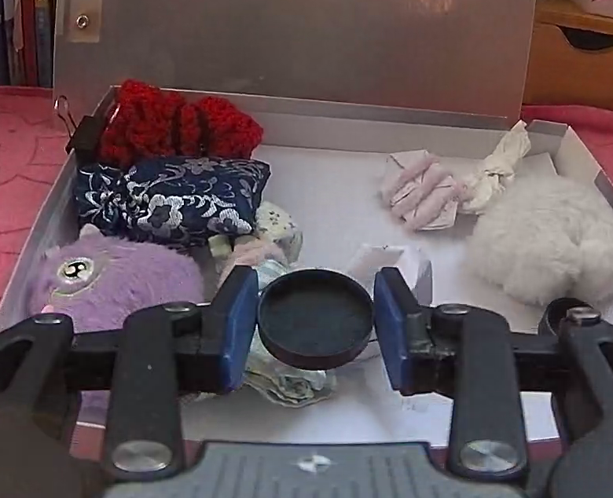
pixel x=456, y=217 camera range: 0.322 metres.
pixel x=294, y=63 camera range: 0.359 metres.
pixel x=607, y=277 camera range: 0.265 metres.
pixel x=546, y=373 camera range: 0.099 metres.
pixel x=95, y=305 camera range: 0.203 metres.
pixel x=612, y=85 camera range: 0.430 metres.
